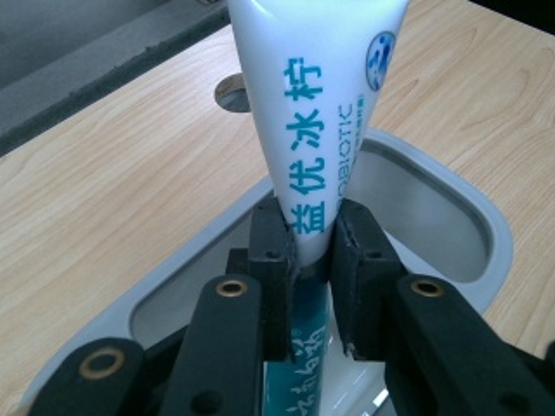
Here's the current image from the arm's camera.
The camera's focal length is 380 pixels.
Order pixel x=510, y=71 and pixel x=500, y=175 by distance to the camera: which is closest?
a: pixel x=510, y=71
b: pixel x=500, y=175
b
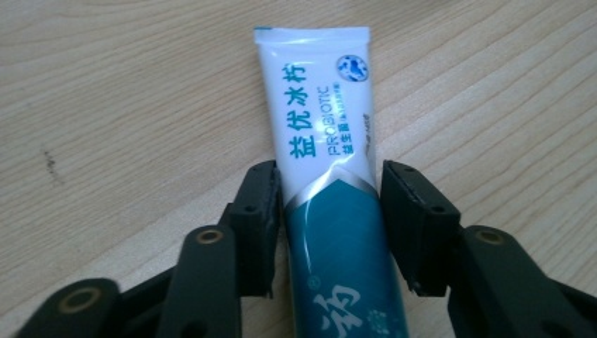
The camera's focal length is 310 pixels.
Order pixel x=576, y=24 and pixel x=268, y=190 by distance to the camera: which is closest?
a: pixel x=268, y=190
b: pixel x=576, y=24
a
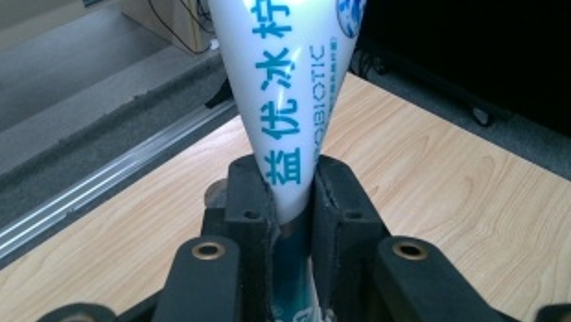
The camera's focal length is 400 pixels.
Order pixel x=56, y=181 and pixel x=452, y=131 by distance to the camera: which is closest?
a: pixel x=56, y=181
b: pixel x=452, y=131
b
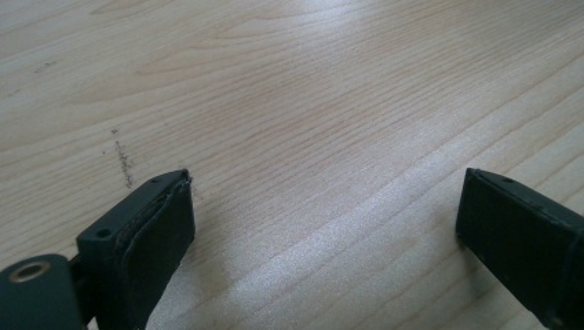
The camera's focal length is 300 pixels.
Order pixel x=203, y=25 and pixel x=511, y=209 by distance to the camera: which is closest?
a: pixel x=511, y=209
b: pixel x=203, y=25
a
